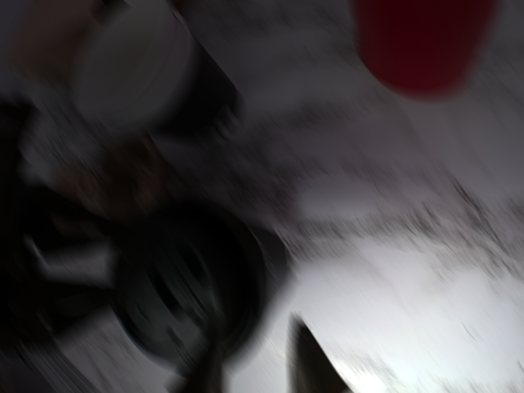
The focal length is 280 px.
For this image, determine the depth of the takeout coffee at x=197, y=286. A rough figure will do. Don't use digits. Eleven centimetres
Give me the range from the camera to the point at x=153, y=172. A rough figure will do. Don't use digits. Twenty-two centimetres
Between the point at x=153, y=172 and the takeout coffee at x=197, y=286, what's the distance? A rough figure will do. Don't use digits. Fourteen centimetres
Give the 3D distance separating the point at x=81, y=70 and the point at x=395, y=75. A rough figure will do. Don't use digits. Twenty-three centimetres
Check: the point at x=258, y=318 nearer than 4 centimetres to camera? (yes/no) No
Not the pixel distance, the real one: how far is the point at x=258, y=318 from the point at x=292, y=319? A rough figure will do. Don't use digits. Twelve centimetres
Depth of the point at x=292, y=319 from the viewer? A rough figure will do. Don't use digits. Twenty-one centimetres
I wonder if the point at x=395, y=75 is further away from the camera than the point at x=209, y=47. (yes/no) No
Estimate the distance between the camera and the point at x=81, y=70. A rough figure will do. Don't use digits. Sixteen centimetres
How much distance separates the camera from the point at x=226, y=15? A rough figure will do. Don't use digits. Twenty-seven centimetres
